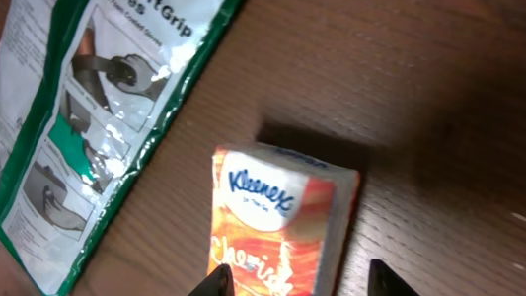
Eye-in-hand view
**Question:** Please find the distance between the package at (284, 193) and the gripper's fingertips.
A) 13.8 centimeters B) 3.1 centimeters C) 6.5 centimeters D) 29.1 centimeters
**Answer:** B) 3.1 centimeters

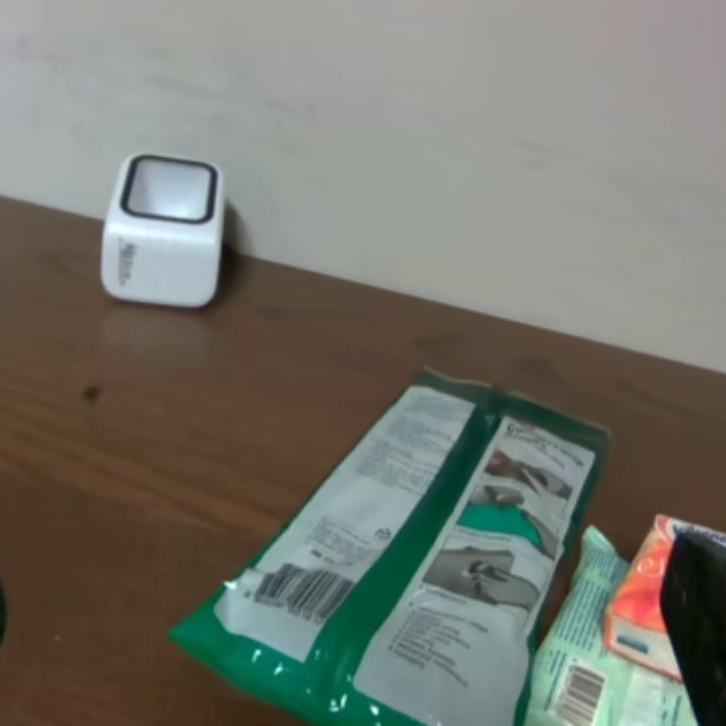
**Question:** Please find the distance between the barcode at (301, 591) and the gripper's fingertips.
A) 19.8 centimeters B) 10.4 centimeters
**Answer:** A) 19.8 centimeters

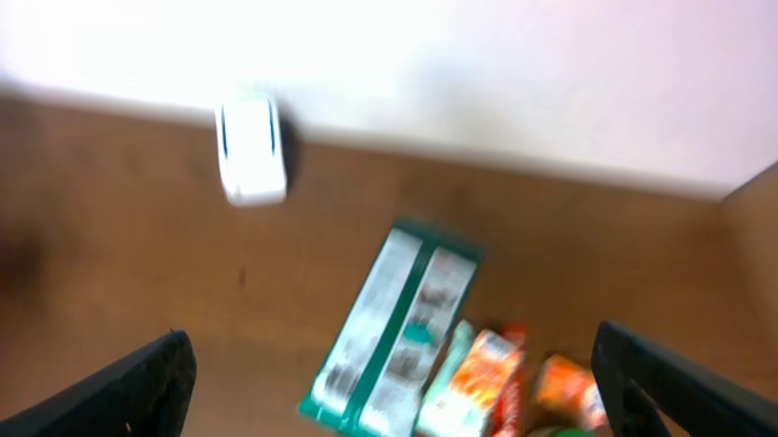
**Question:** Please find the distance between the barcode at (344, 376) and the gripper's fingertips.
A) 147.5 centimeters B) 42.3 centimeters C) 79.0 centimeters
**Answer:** B) 42.3 centimeters

